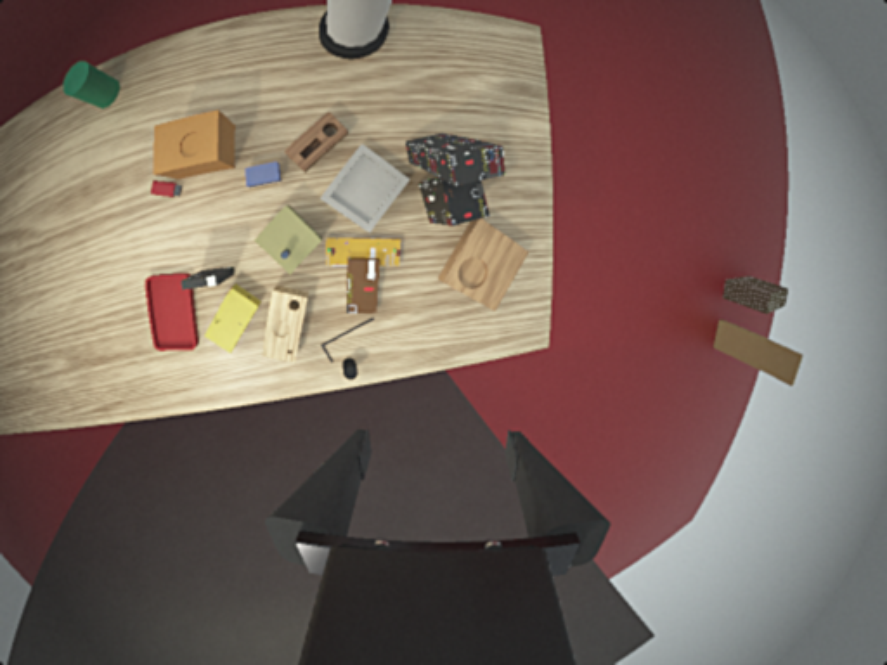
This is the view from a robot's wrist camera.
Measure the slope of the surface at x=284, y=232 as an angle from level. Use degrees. 0
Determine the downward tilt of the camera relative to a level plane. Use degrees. 63
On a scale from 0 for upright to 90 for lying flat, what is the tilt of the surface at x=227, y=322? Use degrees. 90
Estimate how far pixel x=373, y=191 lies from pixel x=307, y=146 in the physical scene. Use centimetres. 10
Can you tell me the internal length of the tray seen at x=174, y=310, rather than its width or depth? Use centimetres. 9
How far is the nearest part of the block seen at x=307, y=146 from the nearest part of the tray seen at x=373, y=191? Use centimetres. 2
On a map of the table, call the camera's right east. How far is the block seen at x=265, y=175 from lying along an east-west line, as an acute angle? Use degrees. 4
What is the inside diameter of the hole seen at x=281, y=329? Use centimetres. 2
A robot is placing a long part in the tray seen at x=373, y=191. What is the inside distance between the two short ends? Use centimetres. 7
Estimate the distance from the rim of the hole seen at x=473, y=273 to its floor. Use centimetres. 1
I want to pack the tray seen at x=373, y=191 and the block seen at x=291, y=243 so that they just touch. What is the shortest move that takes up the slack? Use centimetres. 3
